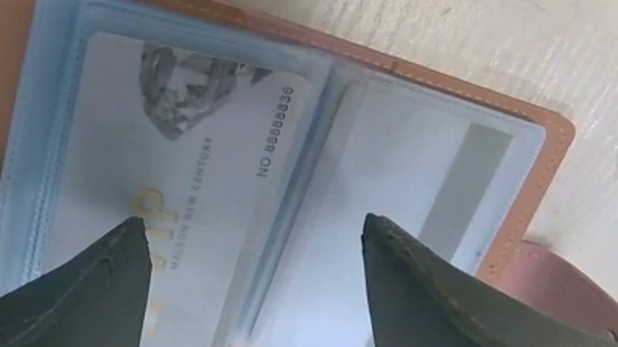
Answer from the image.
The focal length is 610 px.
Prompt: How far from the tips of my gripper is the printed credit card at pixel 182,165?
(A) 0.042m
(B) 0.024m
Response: B

